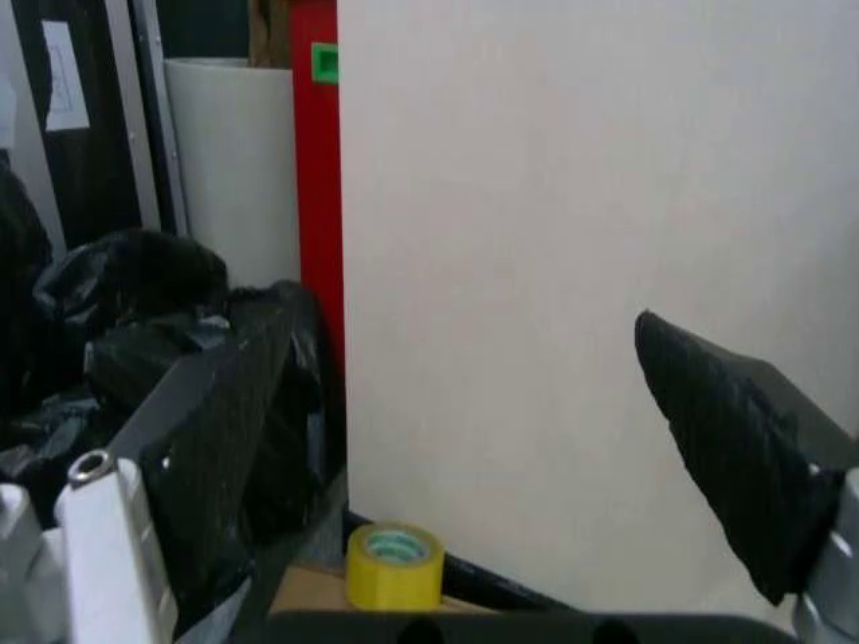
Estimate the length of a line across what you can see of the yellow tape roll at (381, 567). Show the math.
True size ~ 11.3 cm
Edges: (346, 567), (442, 567)
Size in the image = 442 - 346 = 96 px
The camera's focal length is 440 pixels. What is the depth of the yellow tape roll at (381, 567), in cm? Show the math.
Distance from the camera = focal length * true size / size in the image = 440 * 11.3 / 96 = 51.8 cm
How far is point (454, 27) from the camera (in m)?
0.404
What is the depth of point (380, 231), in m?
0.489
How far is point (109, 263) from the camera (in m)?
0.570
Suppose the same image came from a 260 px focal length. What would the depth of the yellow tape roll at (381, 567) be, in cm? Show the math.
Distance from the camera = focal length * true size / size in the image = 260 * 11.3 / 96 = 30.6 cm
